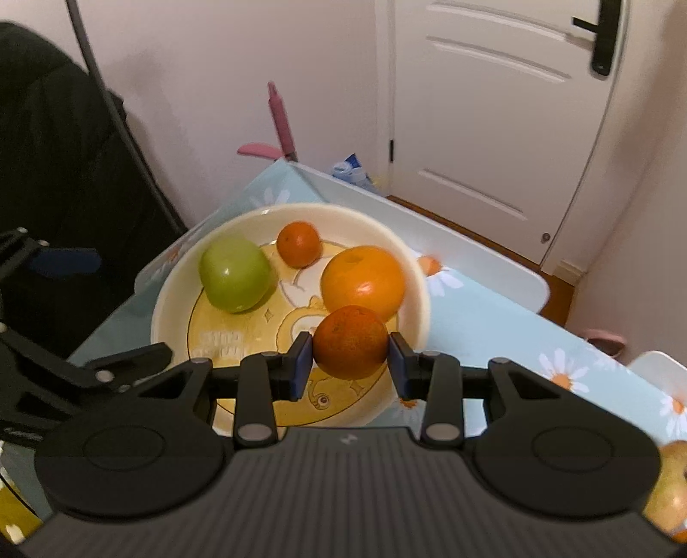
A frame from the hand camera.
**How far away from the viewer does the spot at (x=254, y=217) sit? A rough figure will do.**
27 centimeters

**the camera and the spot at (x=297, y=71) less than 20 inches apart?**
No

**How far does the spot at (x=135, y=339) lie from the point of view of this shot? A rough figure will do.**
22 centimeters

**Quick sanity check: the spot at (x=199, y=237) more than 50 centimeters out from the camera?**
No

